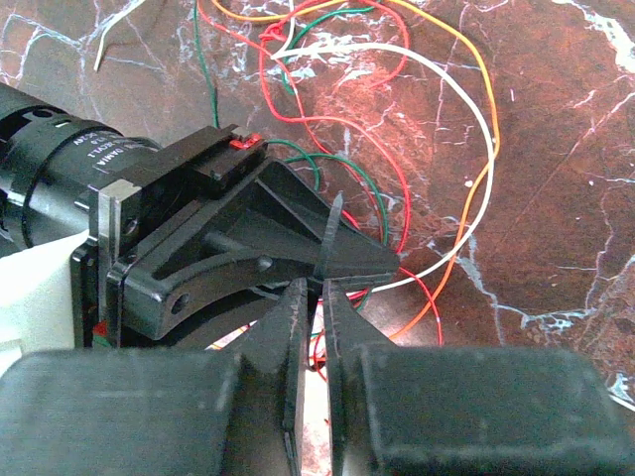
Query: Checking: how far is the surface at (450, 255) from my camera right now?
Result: Roughly 7.9 in.
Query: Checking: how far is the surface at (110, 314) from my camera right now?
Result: Roughly 4.4 in.
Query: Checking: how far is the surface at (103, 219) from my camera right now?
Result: Roughly 4.2 in.
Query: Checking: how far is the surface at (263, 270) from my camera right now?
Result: Roughly 5.5 in.
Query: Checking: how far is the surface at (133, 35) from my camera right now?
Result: Roughly 10.2 in.
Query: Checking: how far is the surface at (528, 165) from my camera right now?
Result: Roughly 7.5 in.
